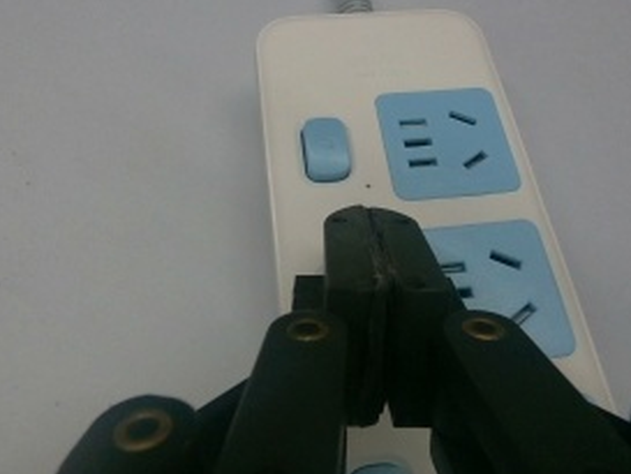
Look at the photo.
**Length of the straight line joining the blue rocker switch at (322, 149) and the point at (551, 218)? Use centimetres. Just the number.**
8.2

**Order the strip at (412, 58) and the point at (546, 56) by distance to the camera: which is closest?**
strip at (412, 58)

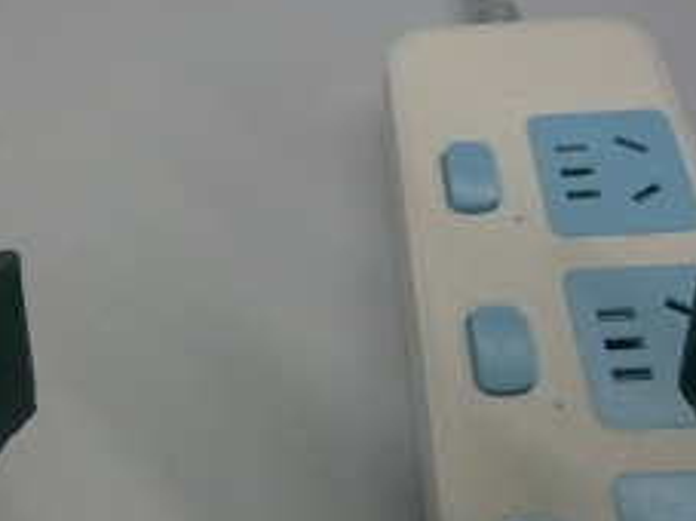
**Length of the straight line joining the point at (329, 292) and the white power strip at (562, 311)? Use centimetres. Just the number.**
6.0

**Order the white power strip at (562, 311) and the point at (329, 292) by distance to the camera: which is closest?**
white power strip at (562, 311)

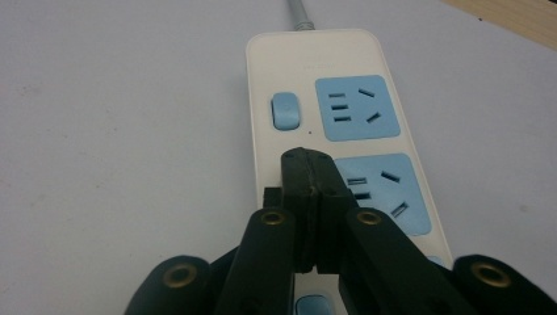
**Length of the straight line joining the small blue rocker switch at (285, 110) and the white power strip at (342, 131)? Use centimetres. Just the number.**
2.6

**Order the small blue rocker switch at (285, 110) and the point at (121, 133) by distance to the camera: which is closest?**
small blue rocker switch at (285, 110)

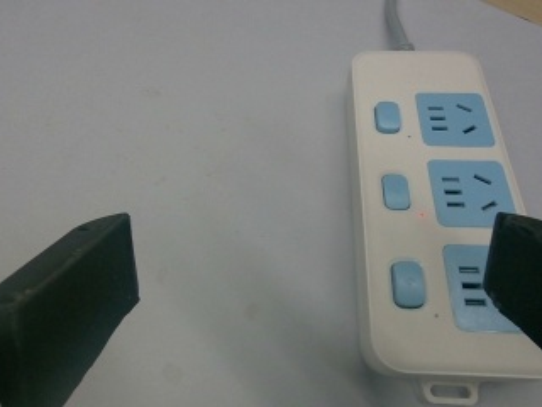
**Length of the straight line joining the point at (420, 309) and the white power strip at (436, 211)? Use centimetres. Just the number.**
4.4

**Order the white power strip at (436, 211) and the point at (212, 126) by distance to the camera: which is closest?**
white power strip at (436, 211)

